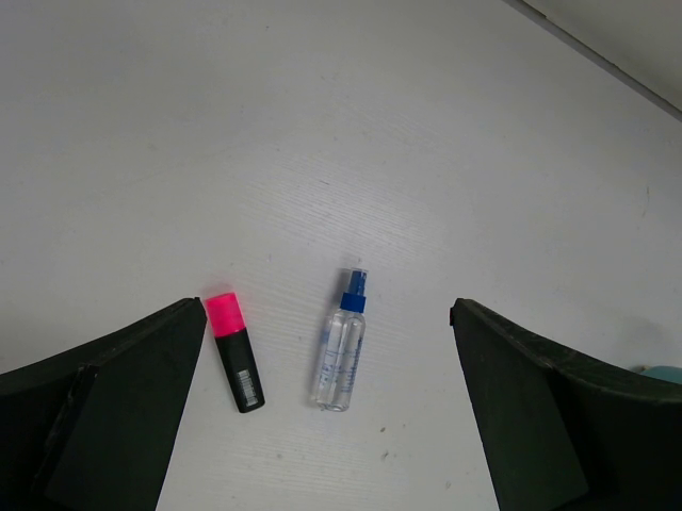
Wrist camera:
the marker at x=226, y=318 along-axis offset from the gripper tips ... 10.3 cm
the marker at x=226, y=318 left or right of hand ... left
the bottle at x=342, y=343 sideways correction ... right 0.5 cm
